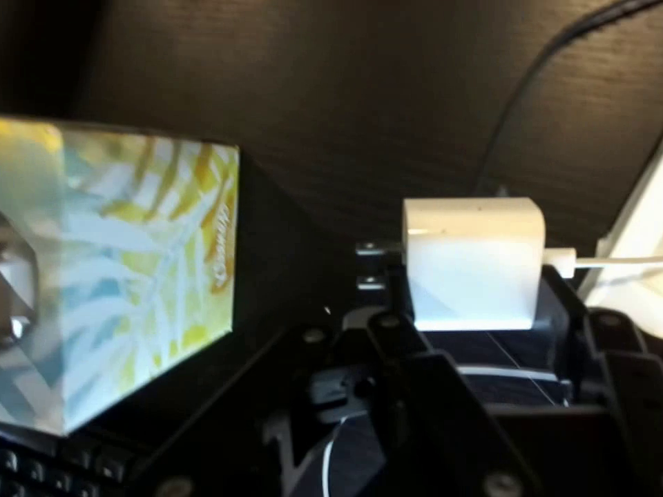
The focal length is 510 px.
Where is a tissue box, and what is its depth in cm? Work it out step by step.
Location: (115, 201)
Opposite edges: (74, 429), (88, 127)
Size in the image = √((88 - 74)² + (429 - 127)²) = 302 px
Actual size ≈ 11.7 cm
Depth = focal length · actual size / size in the image = 510 · 11.7 / 302 = 19.8 cm
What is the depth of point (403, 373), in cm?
9.8
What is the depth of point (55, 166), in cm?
17.4
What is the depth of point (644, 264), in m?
0.26
